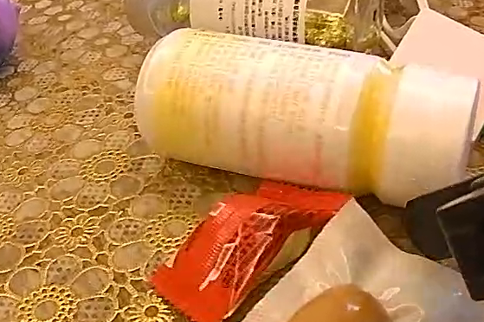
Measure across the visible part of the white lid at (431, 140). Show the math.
Real size ≈ 2.4 cm
Edges: (387, 131), (470, 148)
Size in pixels = √((470 − 387)² + (148 − 131)²) = 85 px
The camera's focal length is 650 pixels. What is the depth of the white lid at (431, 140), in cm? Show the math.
Distance = focal length × real size ÷ size in pixels = 650 × 2.4 ÷ 85 = 18.4 cm
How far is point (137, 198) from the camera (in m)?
0.217
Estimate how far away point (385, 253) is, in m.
0.178
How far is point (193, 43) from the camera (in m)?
0.204
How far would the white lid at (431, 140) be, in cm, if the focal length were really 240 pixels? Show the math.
Distance = focal length × real size ÷ size in pixels = 240 × 2.4 ÷ 85 = 6.8 cm
